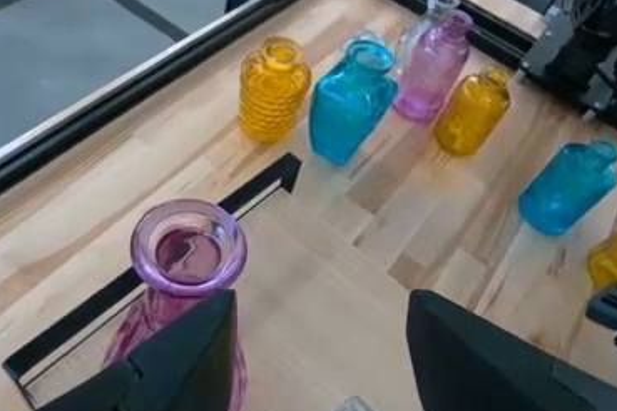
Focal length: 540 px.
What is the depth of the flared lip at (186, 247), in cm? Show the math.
Physical size ≈ 3.4 cm
Endpoints: (131, 247), (246, 247)
Size in pixels = 246 − 131 = 115 px
Distance from the camera = focal length × physical size ÷ size in pixels = 540 × 3.4 ÷ 115 = 16.0 cm
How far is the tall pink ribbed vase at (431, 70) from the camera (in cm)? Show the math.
Physical size ≈ 13.0 cm
Endpoints: (410, 117), (458, 11)
Size in pixels = √((458 − 410)² + (117 − 11)²) = 116 px
Distance from the camera = focal length × physical size ÷ size in pixels = 540 × 13.0 ÷ 116 = 60.5 cm
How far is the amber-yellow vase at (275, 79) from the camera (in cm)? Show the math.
Physical size ≈ 10.8 cm
Endpoints: (273, 141), (277, 38)
Size in pixels = √((277 − 273)² + (141 − 38)²) = 103 px
Distance from the camera = focal length × physical size ÷ size in pixels = 540 × 10.8 ÷ 103 = 56.6 cm
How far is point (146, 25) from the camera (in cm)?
203.3
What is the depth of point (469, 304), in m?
0.53
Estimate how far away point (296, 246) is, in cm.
34.6
